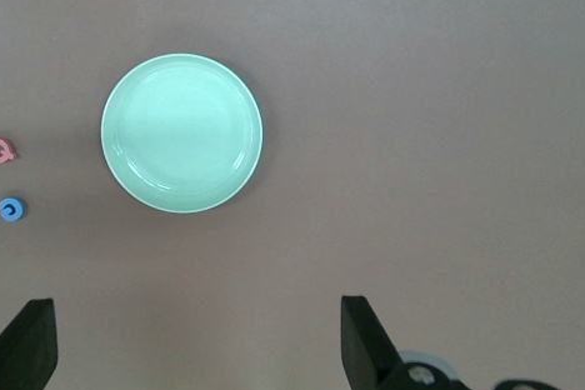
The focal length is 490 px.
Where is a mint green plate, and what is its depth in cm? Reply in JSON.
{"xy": [181, 118], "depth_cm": 61.2}
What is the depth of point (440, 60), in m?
0.596
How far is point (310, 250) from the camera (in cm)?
63.7
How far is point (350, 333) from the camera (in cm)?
13.7
